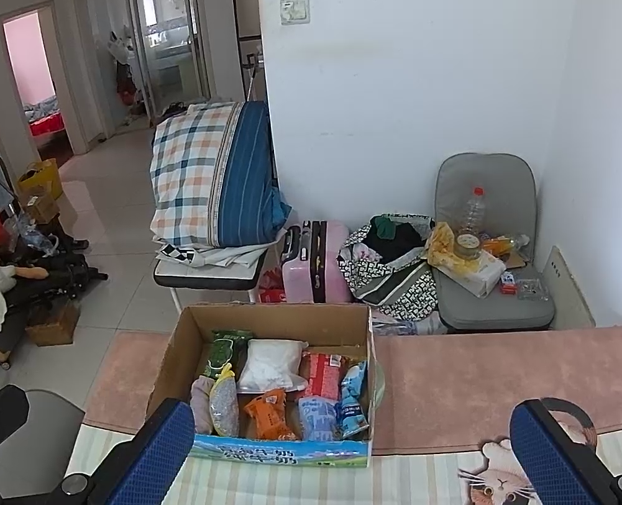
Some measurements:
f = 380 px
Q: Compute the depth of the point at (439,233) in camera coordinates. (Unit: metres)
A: 1.286
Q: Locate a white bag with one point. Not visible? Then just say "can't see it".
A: (269,363)
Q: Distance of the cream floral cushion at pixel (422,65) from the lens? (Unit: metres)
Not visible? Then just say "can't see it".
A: can't see it
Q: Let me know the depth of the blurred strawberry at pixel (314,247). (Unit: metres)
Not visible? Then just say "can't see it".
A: can't see it
